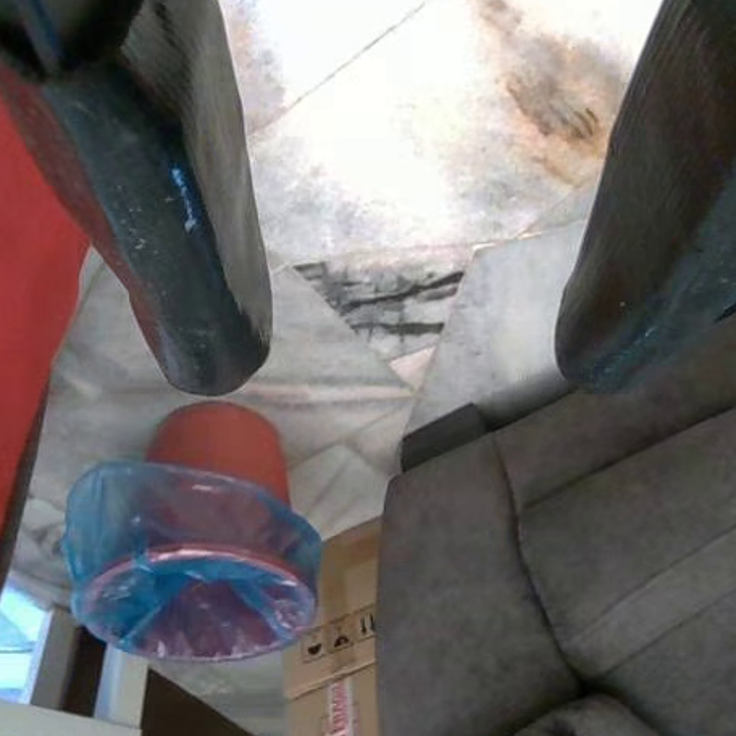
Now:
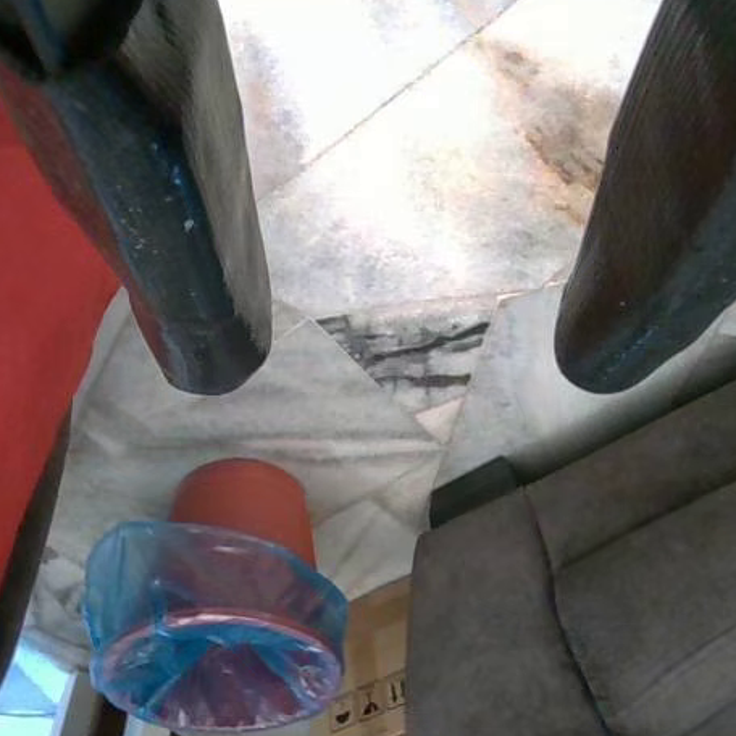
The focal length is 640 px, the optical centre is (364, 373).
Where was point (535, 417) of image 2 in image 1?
[504, 365]
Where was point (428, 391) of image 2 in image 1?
[402, 339]
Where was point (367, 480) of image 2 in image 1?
[341, 425]
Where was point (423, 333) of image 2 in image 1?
[399, 281]
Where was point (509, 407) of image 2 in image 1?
[480, 355]
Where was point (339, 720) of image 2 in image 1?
[311, 652]
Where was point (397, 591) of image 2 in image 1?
[369, 532]
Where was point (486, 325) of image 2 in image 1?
[461, 274]
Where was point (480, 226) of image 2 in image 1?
[458, 176]
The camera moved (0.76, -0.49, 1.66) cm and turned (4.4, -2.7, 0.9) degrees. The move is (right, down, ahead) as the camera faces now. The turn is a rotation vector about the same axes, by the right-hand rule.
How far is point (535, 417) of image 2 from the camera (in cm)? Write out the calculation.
In image 1: (504, 365)
Lens distortion: small
With the camera's turn undone = (504, 365) rotated by (-4.4, 2.7, -0.9) degrees = (537, 412)
Parallax in y = 412 - 417 = -5 px, too small to triangulate
Depth ≈ 86.8 cm
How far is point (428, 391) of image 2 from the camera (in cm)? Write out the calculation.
In image 1: (402, 339)
Lens distortion: small
With the camera's turn undone = (402, 339) rotated by (-4.4, 2.7, -0.9) degrees = (432, 387)
Parallax in x = 432 - 428 = 4 px, too small to triangulate
Depth ≈ 83.0 cm
